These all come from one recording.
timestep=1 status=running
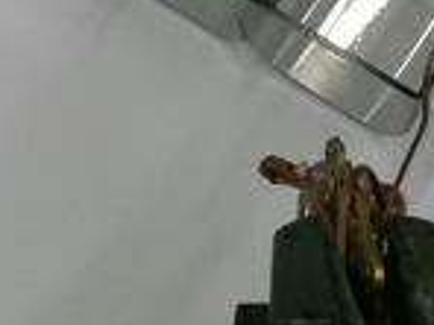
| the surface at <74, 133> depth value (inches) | 8.9 |
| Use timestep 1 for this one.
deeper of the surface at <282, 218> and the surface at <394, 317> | surface at <282, 218> |
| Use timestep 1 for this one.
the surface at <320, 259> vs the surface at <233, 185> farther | surface at <233, 185> |
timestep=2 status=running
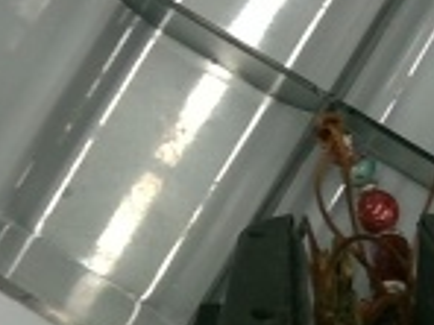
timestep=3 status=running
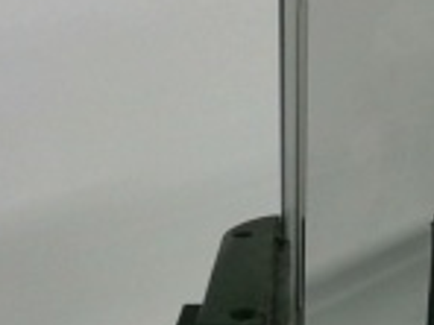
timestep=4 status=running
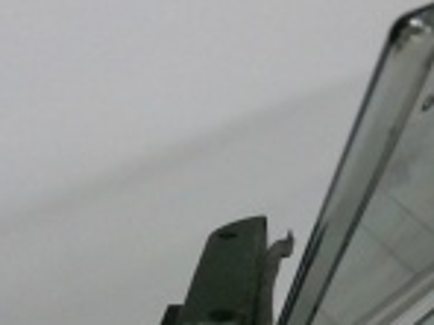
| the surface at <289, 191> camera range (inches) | 10.7 |
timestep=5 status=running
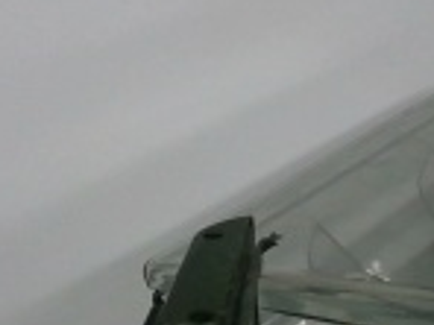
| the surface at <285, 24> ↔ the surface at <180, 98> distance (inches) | 3.1 |
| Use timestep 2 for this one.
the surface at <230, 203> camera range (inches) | 6.1 |
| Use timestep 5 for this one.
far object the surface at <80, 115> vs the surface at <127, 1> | surface at <127, 1> |
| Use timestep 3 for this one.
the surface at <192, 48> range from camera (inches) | 9.7 |
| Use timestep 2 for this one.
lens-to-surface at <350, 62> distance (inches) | 5.7 |
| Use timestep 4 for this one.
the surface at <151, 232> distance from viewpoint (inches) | 9.8 |
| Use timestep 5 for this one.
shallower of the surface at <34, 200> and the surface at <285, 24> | surface at <34, 200> |
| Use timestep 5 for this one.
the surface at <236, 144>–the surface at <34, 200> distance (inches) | 3.1 |
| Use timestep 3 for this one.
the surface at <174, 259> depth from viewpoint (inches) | 7.7 |
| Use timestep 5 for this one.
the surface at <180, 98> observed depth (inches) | 10.8 |
